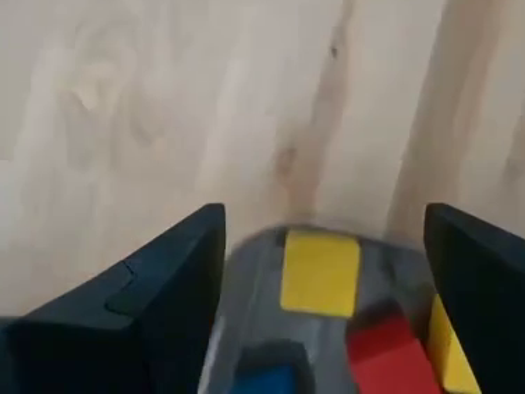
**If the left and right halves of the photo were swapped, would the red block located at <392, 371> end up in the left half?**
yes

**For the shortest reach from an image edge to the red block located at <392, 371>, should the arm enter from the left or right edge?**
right

